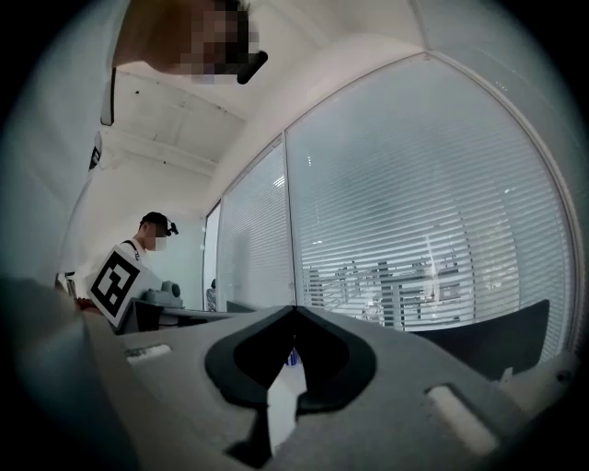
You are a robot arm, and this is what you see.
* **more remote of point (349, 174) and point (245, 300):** Point (245, 300).
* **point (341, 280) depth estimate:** 51 cm.
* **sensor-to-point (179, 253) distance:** 178 cm.
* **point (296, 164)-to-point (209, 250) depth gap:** 110 cm.
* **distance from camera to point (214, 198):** 184 cm.
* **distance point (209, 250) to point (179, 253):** 53 cm.
